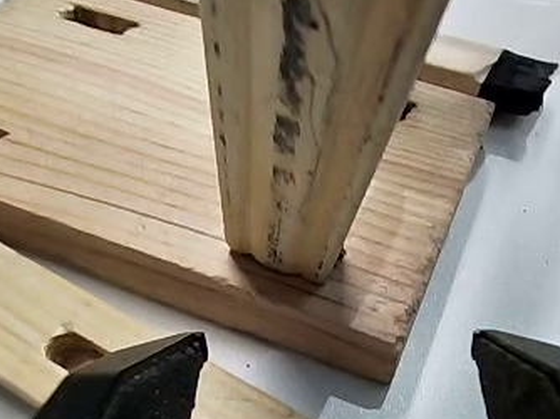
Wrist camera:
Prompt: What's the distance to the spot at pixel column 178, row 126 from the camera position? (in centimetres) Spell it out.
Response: Twenty-one centimetres.

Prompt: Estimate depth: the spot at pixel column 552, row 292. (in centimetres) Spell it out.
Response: Nineteen centimetres.

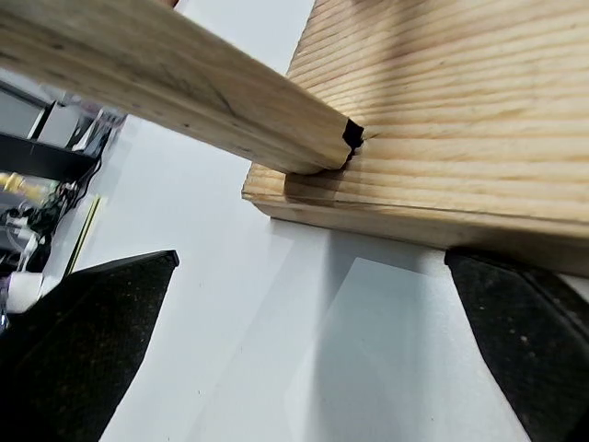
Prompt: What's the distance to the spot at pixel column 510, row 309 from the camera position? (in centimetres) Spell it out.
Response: Six centimetres.

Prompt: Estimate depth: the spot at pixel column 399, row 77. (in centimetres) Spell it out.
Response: Ten centimetres.

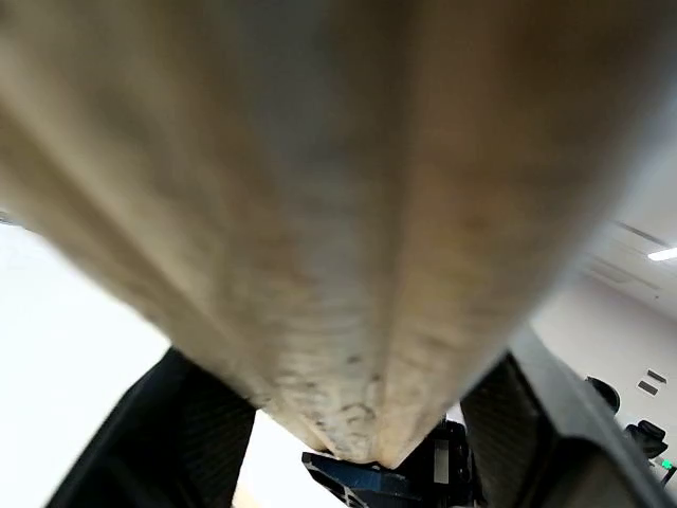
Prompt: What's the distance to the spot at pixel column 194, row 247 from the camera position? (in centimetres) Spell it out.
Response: Five centimetres.

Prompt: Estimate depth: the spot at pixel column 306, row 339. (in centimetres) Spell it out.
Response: Six centimetres.

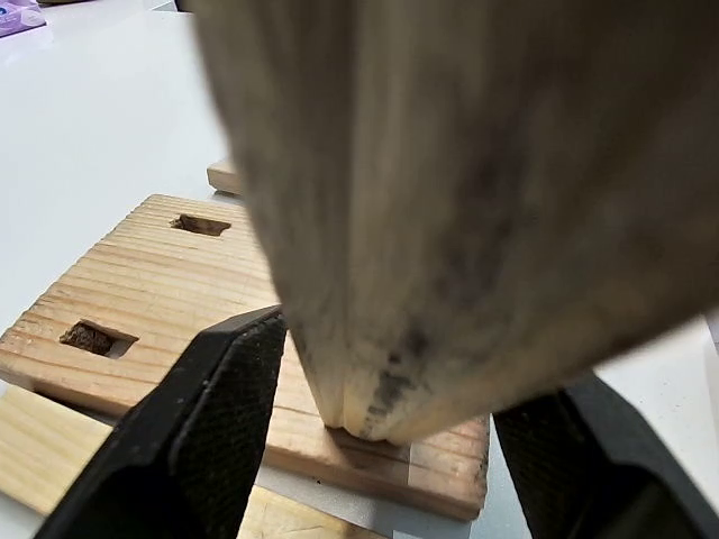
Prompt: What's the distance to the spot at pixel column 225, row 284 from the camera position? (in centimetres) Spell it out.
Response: Eighteen centimetres.

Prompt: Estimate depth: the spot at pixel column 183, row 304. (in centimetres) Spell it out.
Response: Fifteen centimetres.

